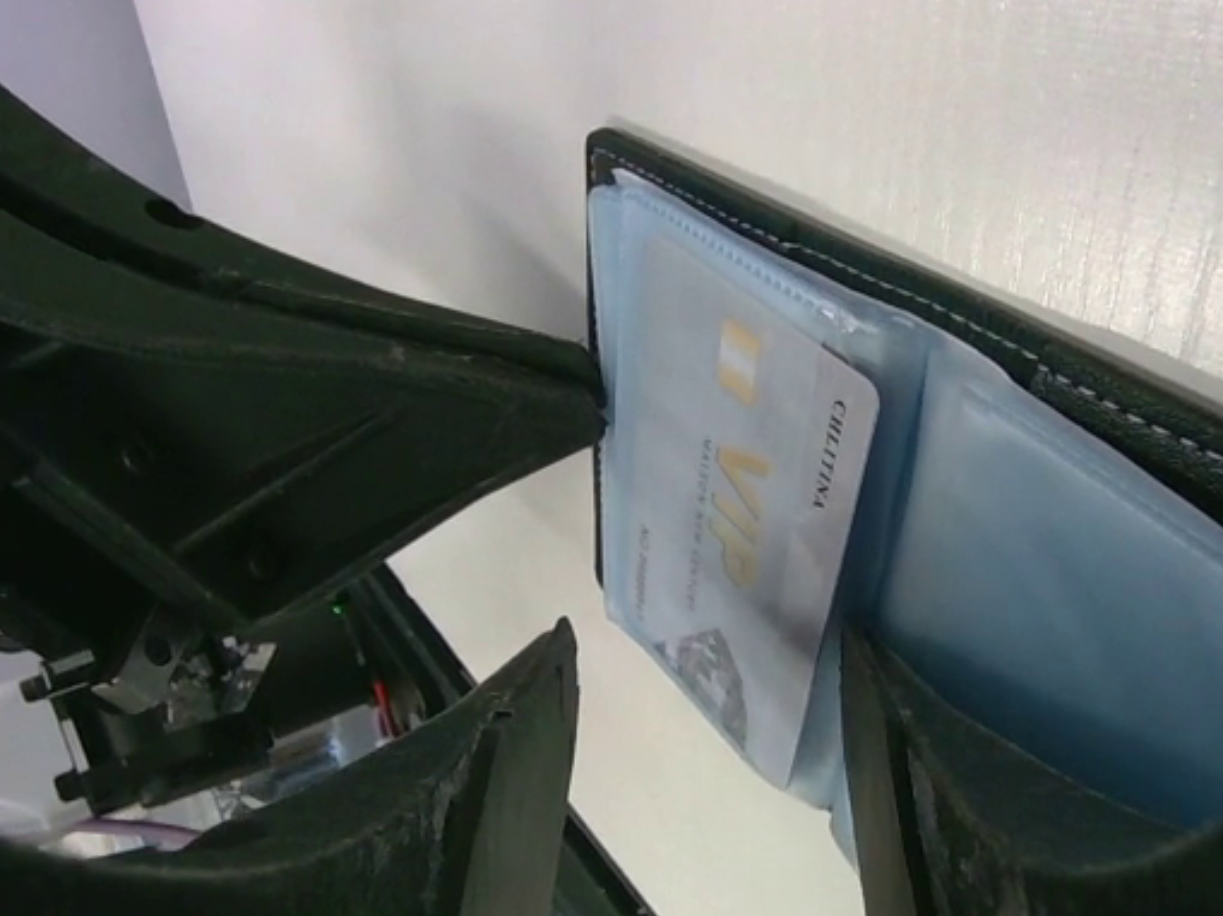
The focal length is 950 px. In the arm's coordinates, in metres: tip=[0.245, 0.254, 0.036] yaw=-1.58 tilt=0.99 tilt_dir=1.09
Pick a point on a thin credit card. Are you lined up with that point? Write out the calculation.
Thin credit card: pixel (743, 424)
Going straight down, the gripper lands at: (771, 624)
Gap right in the picture ≈ -0.006 m
Gap up in the picture ≈ 0.034 m
Picture right, in the arm's axes = (cos(yaw), sin(yaw)) = (cos(-1.58), sin(-1.58)) = (-0.009, -1.000)
Picture up, in the arm's axes = (-sin(yaw), cos(yaw)) = (1.000, -0.009)
Move = gap right × picture right + gap up × picture up = -0.006 × (-0.009, -1.000) + 0.034 × (1.000, -0.009) = (0.034, 0.006) m
New position = tip + move = (0.245, 0.254) + (0.034, 0.006) = (0.279, 0.260) m
Length of the move = √(0.034² + 0.006²) = 0.035 m
Lined up (within 0.02 m)? 0.035 ≥ 0.02, so no
